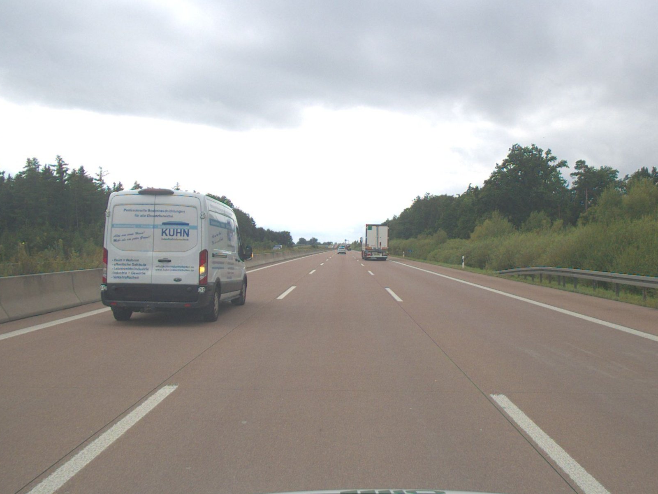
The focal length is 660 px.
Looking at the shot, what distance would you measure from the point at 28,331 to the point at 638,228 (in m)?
27.1

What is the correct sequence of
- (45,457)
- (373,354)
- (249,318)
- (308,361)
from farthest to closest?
(249,318)
(373,354)
(308,361)
(45,457)

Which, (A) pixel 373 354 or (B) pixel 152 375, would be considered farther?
(A) pixel 373 354

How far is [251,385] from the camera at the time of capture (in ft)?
24.4

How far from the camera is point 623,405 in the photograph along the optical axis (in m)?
6.70

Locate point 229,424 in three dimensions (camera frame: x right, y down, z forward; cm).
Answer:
(-86, 147, 582)

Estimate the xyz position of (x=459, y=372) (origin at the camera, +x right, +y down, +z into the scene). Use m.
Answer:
(1.62, 1.49, 8.22)

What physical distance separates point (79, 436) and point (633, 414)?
4.93 metres

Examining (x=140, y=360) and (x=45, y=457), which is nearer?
(x=45, y=457)

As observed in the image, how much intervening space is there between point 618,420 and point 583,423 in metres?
0.42

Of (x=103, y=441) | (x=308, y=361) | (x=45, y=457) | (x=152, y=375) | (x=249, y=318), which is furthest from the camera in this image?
(x=249, y=318)

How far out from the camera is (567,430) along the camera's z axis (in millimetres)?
5667

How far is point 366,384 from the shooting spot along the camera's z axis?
24.8 ft

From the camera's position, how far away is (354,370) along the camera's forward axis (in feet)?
27.3

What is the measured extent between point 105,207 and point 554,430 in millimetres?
7327

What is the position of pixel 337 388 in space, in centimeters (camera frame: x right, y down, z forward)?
(9, 147, 724)

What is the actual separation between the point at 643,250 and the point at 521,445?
23.9 metres

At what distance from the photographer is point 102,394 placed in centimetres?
692

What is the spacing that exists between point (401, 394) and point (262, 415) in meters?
1.64

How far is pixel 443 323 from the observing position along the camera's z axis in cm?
1349

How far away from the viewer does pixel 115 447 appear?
517 cm

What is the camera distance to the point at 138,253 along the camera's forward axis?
1020 centimetres

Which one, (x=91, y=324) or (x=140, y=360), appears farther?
(x=91, y=324)
